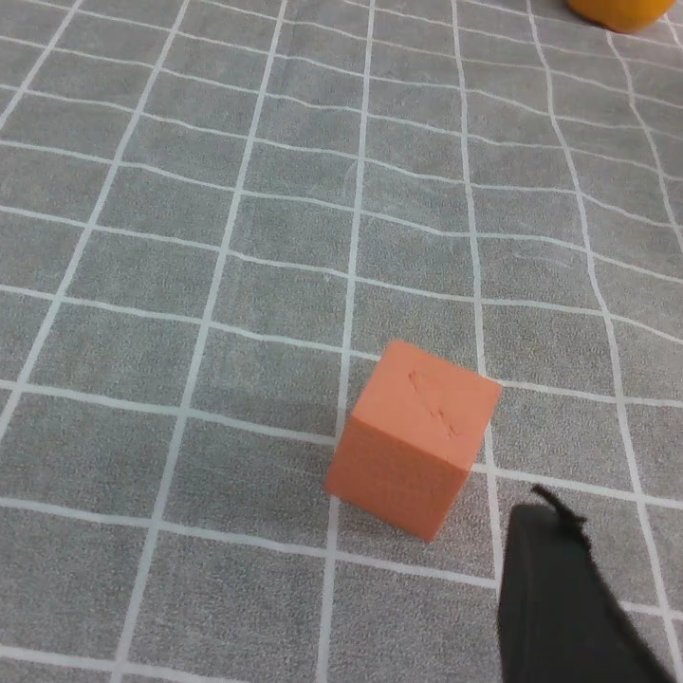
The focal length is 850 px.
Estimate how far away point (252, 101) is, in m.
0.391
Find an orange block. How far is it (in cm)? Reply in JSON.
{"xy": [415, 439], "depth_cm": 22.2}
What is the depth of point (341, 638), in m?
0.215
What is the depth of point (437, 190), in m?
0.371
